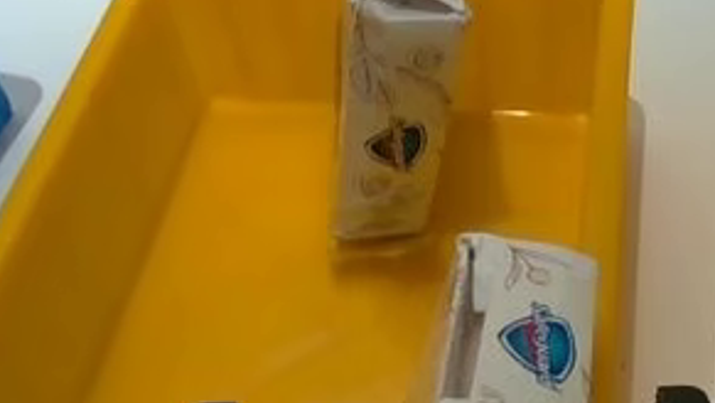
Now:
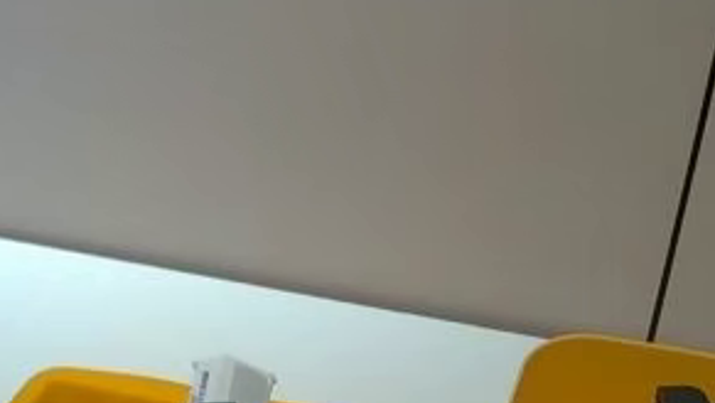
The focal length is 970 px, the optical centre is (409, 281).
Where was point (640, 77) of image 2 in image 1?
out of view
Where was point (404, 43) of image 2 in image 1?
out of view
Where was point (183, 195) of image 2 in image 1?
out of view
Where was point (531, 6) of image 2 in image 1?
out of view
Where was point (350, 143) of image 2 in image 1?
out of view
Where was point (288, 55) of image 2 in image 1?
out of view
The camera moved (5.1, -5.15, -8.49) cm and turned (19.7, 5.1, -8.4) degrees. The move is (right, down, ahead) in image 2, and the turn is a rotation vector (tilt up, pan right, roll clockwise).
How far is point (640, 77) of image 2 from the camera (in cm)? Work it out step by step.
Match in image 1: out of view, so can't triangulate
Estimated depth ≈ 49.7 cm
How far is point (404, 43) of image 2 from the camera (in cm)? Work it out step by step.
Match in image 1: out of view, so can't triangulate
Estimated depth ≈ 51.3 cm
